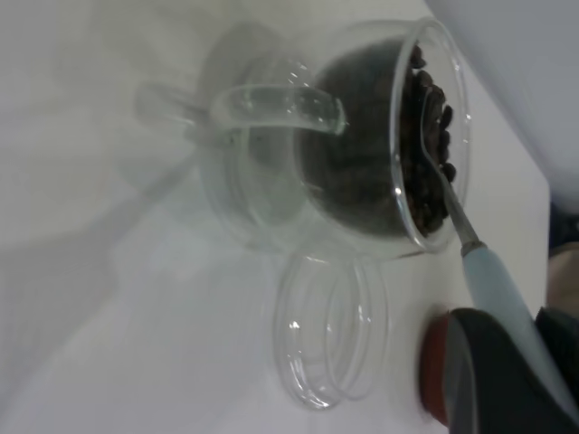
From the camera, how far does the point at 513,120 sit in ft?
2.310

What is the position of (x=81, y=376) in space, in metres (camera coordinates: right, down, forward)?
(-0.067, 0.048, 0.176)

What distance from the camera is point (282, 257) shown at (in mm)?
267

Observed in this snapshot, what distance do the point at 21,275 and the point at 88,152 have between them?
4.3 centimetres

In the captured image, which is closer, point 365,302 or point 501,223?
point 365,302

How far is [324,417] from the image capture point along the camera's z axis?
0.992 ft

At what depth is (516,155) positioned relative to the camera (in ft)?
2.337

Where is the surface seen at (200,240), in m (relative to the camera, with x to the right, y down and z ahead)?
(-0.038, 0.007, 0.219)

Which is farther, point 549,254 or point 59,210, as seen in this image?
point 549,254

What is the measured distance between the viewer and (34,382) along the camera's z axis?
16.3cm

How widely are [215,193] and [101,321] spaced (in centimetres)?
7.0

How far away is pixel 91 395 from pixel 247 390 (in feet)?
0.269

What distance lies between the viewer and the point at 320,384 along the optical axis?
0.298 meters

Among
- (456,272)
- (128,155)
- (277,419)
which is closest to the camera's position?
(128,155)

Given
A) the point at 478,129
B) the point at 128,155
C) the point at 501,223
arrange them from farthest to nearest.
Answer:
the point at 501,223, the point at 478,129, the point at 128,155

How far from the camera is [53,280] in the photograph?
0.548 ft

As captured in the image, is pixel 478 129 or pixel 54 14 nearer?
pixel 54 14

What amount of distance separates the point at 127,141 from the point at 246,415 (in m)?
0.131

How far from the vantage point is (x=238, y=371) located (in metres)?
0.241

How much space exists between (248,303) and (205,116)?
8.3 cm

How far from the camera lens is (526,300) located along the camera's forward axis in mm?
791

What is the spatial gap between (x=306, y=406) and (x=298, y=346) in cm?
3.3

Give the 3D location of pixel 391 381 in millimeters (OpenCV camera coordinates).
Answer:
(65, 107, 377)
